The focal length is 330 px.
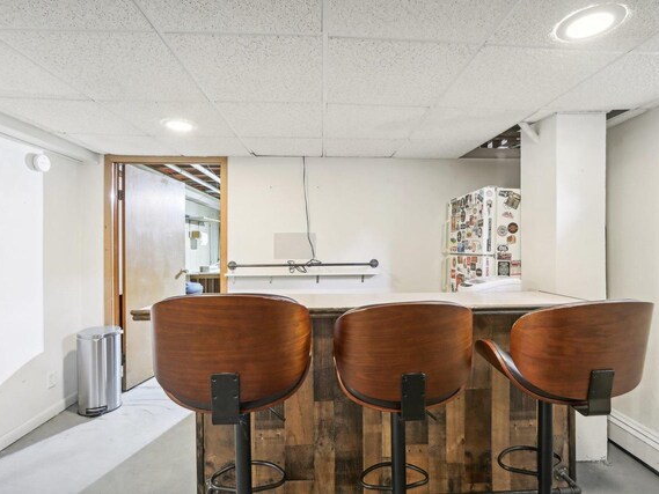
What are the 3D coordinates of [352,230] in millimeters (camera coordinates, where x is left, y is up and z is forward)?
(-240, 164, 3342)

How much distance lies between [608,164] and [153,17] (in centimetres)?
291

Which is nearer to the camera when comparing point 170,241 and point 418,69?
point 418,69

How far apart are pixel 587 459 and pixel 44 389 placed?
12.8ft

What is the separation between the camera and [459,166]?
3.32 meters

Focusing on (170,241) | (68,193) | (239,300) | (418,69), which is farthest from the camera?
(170,241)

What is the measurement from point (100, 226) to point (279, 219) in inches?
64.7

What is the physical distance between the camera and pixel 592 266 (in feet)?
6.68

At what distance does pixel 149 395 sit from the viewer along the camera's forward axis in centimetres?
314

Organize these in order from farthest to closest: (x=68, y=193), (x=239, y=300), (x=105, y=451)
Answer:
(x=68, y=193)
(x=105, y=451)
(x=239, y=300)

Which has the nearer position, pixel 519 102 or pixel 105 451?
pixel 519 102

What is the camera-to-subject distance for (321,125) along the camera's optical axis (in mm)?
2367

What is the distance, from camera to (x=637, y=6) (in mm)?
1096

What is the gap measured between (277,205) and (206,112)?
1284mm

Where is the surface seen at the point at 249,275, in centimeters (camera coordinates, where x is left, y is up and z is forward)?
(79, -29, 334)

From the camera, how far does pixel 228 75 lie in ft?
5.43

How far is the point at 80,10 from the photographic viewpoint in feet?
3.98

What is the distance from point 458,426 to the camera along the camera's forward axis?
1643 mm

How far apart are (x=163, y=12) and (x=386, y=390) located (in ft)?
4.97

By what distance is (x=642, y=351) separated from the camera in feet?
3.65

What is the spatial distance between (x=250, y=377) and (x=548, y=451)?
115 centimetres

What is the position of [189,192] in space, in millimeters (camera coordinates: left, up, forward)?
(2866, 1119, 6984)

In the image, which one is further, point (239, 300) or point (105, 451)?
point (105, 451)
